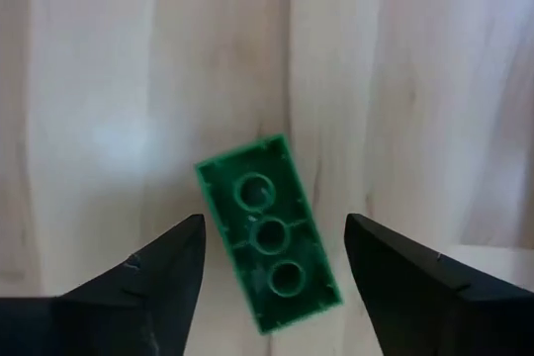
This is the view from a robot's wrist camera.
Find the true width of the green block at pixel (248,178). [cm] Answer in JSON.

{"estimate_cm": 3.2}

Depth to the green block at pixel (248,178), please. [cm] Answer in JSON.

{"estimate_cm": 11.1}

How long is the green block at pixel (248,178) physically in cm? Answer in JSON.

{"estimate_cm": 6.4}

